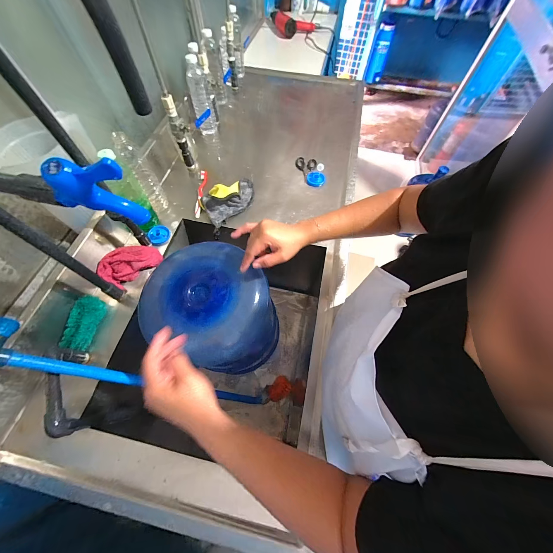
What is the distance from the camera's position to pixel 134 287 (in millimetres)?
591

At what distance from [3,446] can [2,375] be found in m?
0.141

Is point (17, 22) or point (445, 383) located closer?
point (445, 383)

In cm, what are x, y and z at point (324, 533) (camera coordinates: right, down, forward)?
(5.5, 29.2, 26.3)

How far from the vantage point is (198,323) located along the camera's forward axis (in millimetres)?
413

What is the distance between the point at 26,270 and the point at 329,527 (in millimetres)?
755

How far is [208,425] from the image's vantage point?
261 mm

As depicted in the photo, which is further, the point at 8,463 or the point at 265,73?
the point at 265,73

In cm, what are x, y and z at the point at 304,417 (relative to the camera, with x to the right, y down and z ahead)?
(6.3, 31.5, 51.8)

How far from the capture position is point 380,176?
2027 millimetres

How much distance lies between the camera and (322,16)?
1361 mm

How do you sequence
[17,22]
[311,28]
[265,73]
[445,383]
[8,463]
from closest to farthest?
[445,383]
[8,463]
[17,22]
[265,73]
[311,28]

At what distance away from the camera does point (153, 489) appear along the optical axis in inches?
16.20

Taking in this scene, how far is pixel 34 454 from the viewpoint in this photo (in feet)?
1.418

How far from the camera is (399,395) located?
14.63 inches

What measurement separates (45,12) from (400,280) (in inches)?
32.94

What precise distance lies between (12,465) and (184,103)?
3.284ft

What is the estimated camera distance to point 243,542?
0.384m

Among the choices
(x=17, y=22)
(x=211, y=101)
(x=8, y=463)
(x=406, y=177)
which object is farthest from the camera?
(x=406, y=177)

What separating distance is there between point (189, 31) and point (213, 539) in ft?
4.834

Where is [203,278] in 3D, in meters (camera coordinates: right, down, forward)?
(-0.141, 0.004, 0.451)

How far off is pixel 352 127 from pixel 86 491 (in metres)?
1.197

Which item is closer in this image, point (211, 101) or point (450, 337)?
point (450, 337)
